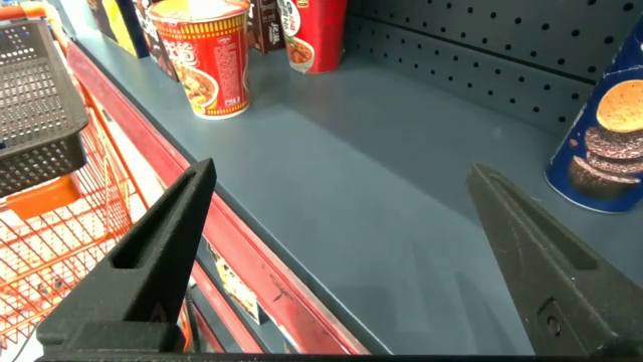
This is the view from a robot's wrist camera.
Question: In terms of depth, which comes first from the camera: the point at 78,121 or the grey shelf board at pixel 403,210?
[A] the grey shelf board at pixel 403,210
[B] the point at 78,121
Answer: [A]

Question: Could you estimate how far the blue cookie tube at pixel 603,141 is from the camera?
[A] 418 mm
[B] 241 mm
Answer: [B]

Question: The grey shelf board at pixel 403,210 from the point at 147,46, distance?
[A] 481 mm
[B] 1044 mm
[C] 222 mm
[D] 102 mm
Answer: [A]

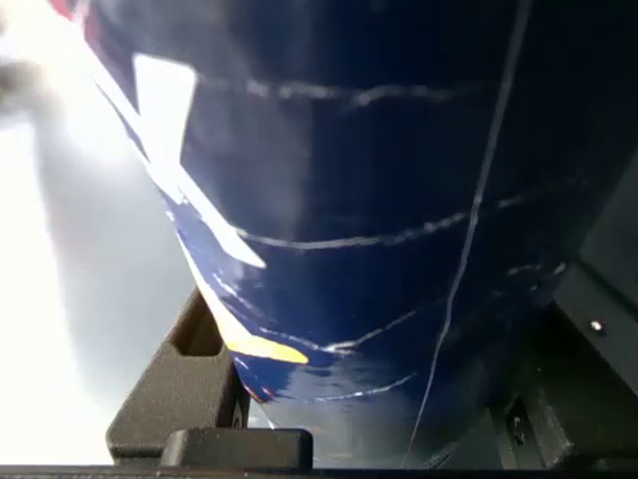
Question: In terms of depth, which comes first from the camera: the point at 61,64 or the point at 245,190?
[A] the point at 61,64
[B] the point at 245,190
Answer: [B]

Question: Could you estimate how far the point at 346,397 is from the camera?
[A] 115 mm
[B] 34 mm
[C] 76 mm
[D] 51 mm
Answer: [C]

Question: The point at 245,190 from the blue wall at pixel 414,200, distance, in millimetres? No need to be exact.
Answer: 18 mm.

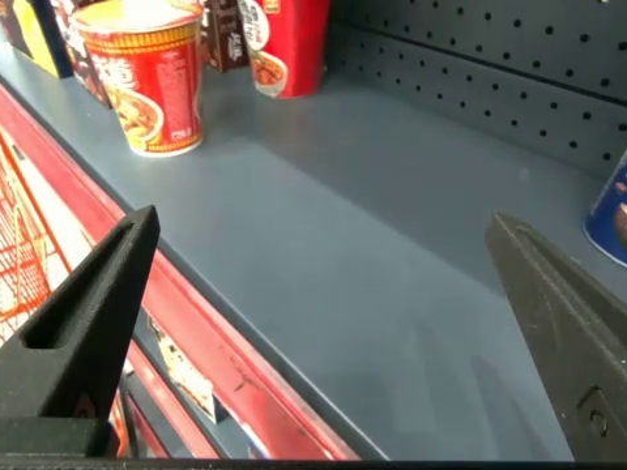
Question: In terms of depth, which comes first from the camera: the grey shelf at pixel 375,248 or the point at 51,341?
[A] the grey shelf at pixel 375,248
[B] the point at 51,341
Answer: [B]

Question: Could you estimate how far the point at 606,123 is from the camera?
[A] 184 mm
[B] 332 mm
Answer: [B]

Question: The grey shelf at pixel 375,248 from the point at 423,120, distance?
[A] 175 mm
[B] 349 mm
Answer: [A]

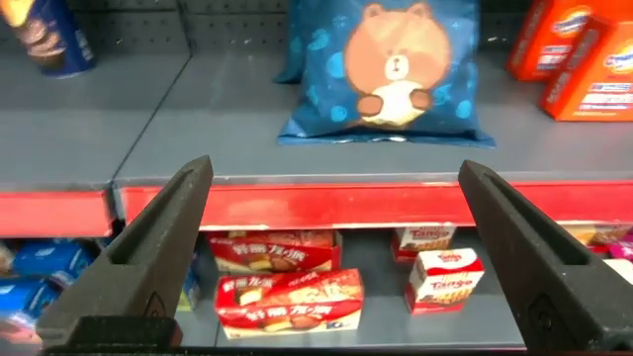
Question: In terms of depth, which comes first from the camera: the point at 274,49 or the bear-print bag at pixel 381,68?
[A] the bear-print bag at pixel 381,68
[B] the point at 274,49
Answer: [A]

Question: Could you estimate how far the point at 281,156 is from the camera?
[A] 1078 mm
[B] 161 mm
[C] 573 mm
[D] 304 mm
Answer: [D]

Question: The point at 208,223 from the bear-print bag at pixel 381,68, distance?
[A] 62 mm
[B] 111 mm
[C] 199 mm
[D] 355 mm
Answer: [C]

